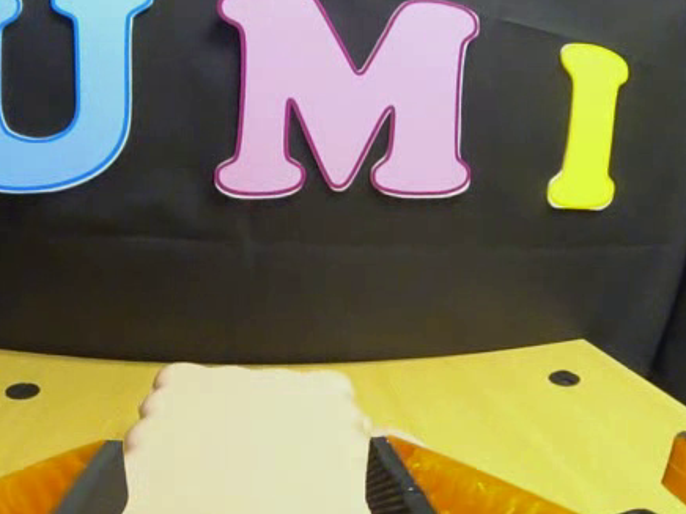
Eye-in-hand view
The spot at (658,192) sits 0.832 m from the camera.
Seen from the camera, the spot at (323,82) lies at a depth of 0.613 m.
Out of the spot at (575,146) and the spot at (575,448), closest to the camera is the spot at (575,448).
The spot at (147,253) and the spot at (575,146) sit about 0.689 m from each other.
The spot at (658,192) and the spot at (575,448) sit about 0.550 m from each other.
